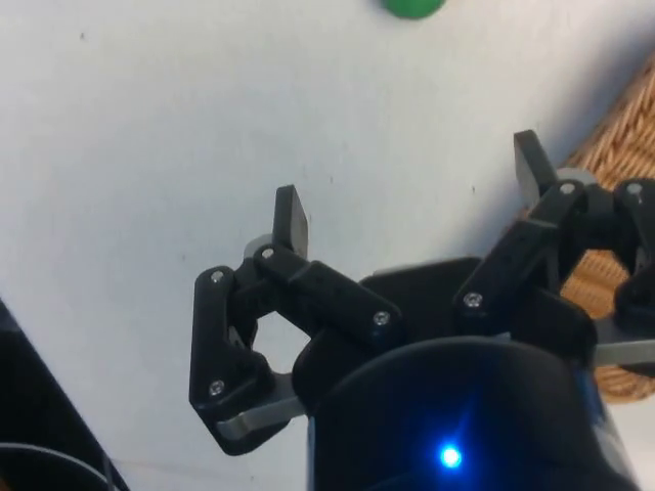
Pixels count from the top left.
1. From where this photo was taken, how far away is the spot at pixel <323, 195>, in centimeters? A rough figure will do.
47 centimeters.
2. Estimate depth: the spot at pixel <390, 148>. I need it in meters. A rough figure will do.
0.45 meters.
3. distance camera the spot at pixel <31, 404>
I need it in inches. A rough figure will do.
27 inches.
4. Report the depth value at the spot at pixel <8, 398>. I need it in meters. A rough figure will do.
0.69 meters.
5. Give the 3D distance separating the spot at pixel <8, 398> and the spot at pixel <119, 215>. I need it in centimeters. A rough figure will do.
33 centimeters.
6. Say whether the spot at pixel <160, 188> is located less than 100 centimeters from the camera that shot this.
Yes.
